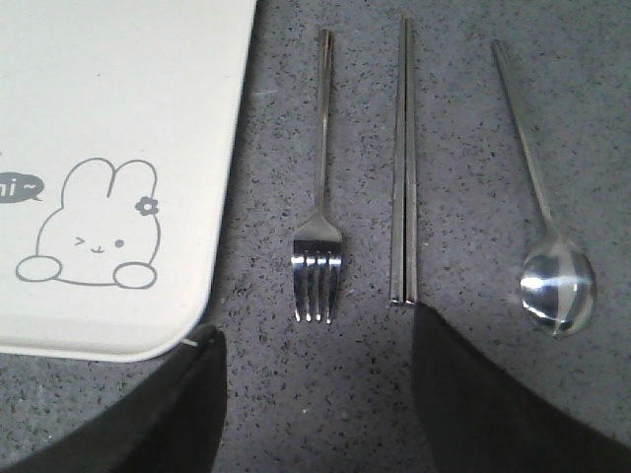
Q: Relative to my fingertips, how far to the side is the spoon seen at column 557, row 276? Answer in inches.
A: right by 4.6
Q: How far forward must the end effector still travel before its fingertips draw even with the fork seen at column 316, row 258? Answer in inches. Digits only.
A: 4.6
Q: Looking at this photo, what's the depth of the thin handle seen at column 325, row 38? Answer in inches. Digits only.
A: 12.0
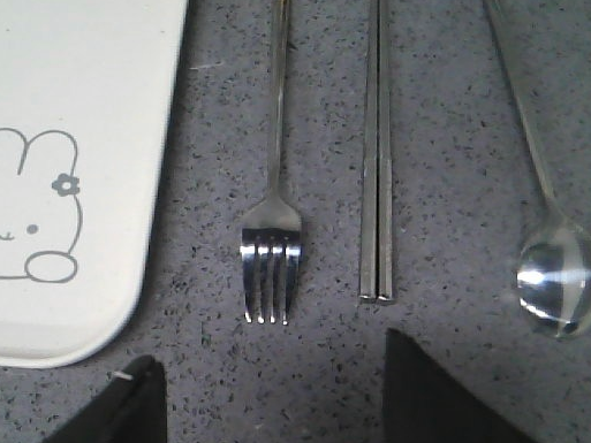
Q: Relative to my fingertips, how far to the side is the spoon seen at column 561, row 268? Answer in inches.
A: right by 4.6
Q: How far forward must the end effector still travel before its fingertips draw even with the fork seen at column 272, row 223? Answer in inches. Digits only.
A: 4.7
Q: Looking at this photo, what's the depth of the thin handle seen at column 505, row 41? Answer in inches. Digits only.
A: 11.1
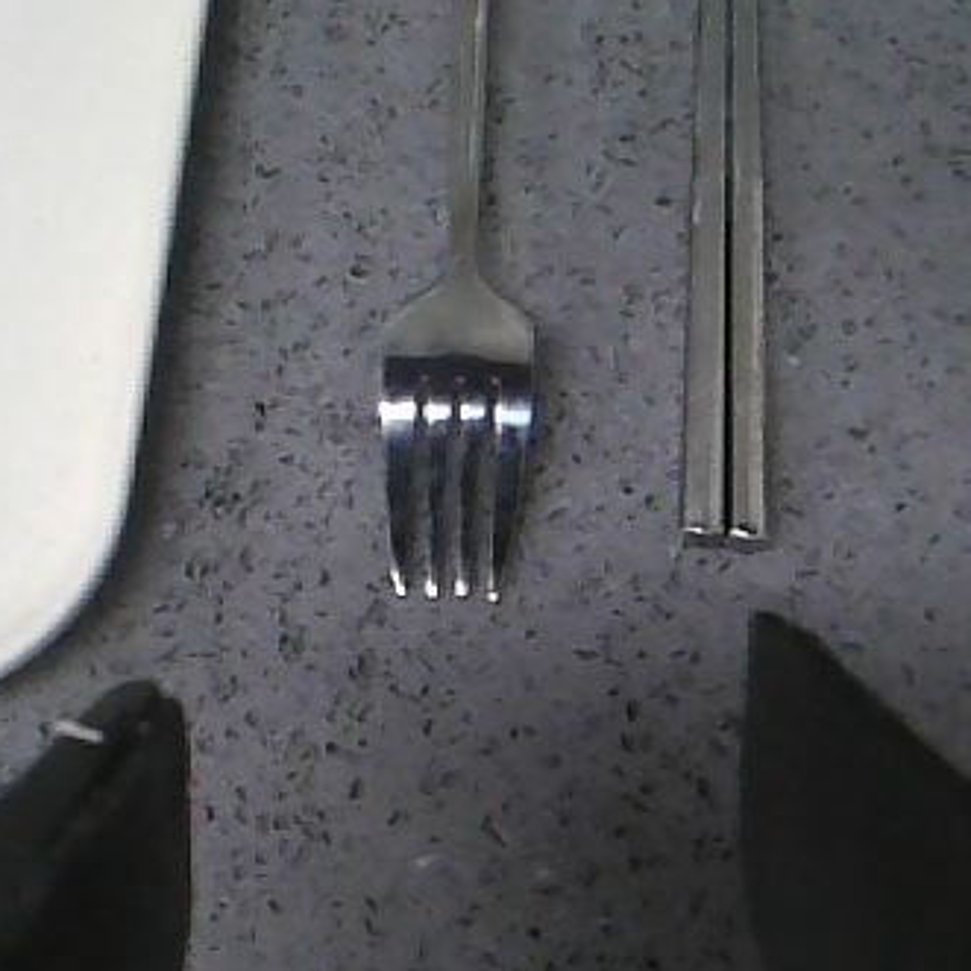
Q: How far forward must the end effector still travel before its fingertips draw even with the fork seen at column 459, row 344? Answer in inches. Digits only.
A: 4.7
